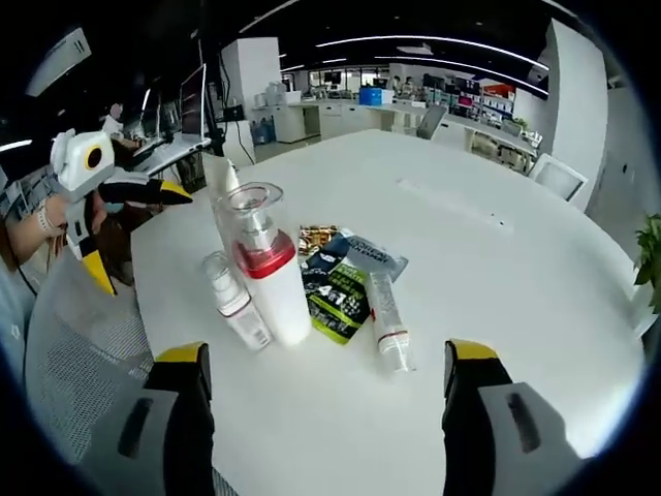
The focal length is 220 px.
Find the real distance, not the image one, between the white tube at (222,191) and the spot at pixel (185,335). Give it in centimetres. Use a full sentence. The direct distance between the white tube at (222,191) and the spot at pixel (185,335) works out to 20.1 centimetres.
Compute the norm of the vector from the spot at pixel (352,131) to the red-banded bottle at (271,279). Give it in centimetres. Use a full sentence. The spot at pixel (352,131) and the red-banded bottle at (271,279) are 285.4 centimetres apart.
What's the distance from my viewpoint to the white tube at (222,191), in centimetres? Use a full sentence. The photo places the white tube at (222,191) at a depth of 13.6 centimetres.
